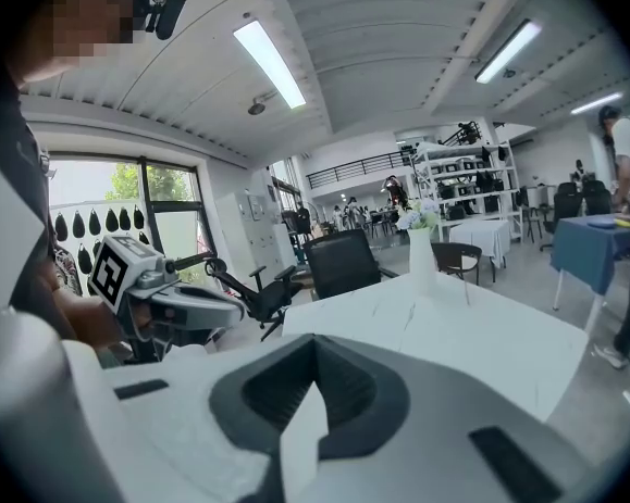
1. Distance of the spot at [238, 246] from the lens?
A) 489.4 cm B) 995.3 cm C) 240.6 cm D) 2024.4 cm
C) 240.6 cm
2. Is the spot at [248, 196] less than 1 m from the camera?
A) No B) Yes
A) No
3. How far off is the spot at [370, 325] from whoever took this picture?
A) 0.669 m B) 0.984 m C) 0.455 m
C) 0.455 m
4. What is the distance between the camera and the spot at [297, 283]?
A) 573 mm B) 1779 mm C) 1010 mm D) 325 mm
B) 1779 mm
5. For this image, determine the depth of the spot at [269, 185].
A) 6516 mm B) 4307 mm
B) 4307 mm
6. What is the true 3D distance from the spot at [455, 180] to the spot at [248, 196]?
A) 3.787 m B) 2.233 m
A) 3.787 m
